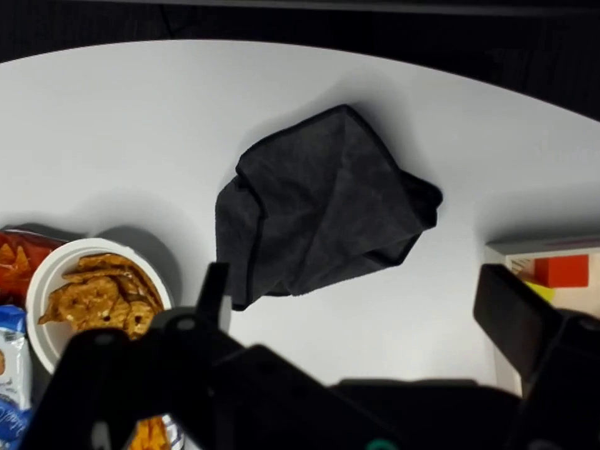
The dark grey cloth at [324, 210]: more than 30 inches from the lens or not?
no

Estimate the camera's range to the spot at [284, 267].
The estimated depth of the spot at [284, 267] from the camera is 16.7 inches.

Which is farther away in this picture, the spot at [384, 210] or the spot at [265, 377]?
Between the spot at [265, 377] and the spot at [384, 210], the one that lies farther from the camera is the spot at [384, 210].

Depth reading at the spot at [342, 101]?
The depth at the spot at [342, 101] is 17.0 inches.

